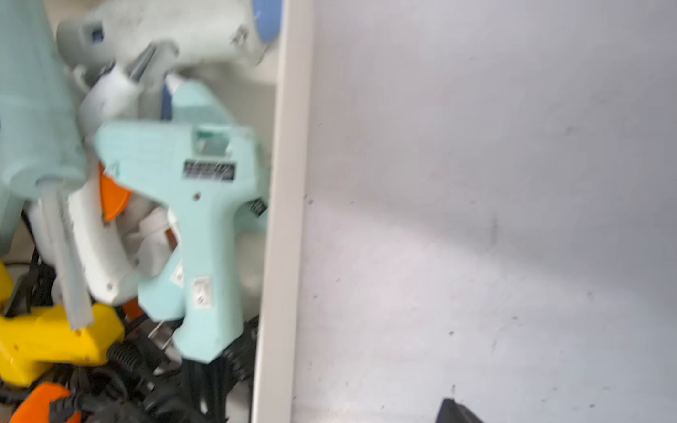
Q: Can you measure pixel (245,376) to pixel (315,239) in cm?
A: about 8.8 cm
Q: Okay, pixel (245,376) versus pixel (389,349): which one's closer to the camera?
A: pixel (245,376)
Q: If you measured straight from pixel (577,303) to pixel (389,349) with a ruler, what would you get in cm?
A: about 9.8 cm
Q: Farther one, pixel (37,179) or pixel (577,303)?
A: pixel (577,303)
